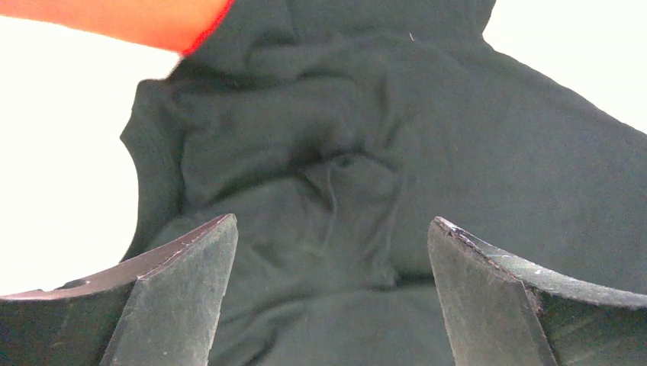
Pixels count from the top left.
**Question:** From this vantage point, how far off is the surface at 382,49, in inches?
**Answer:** Around 11.1 in.

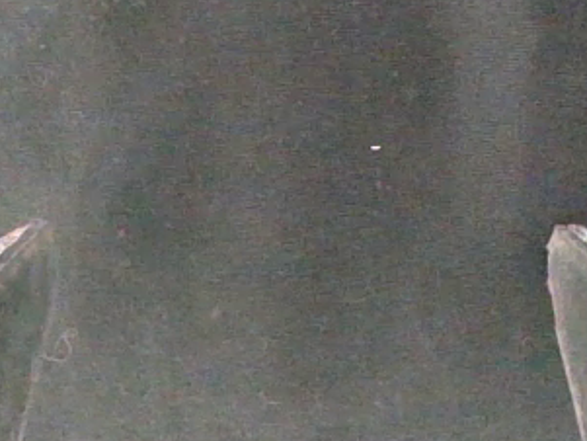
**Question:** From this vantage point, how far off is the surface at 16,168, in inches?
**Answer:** Around 6.5 in.

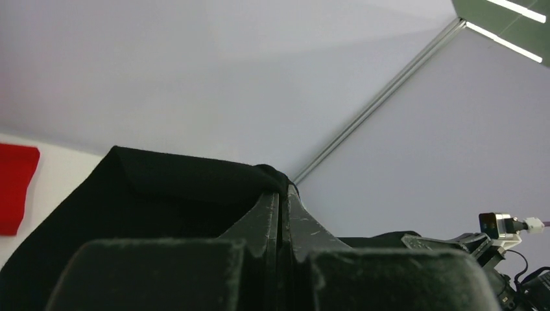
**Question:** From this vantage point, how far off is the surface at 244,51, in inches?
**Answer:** Around 28.3 in.

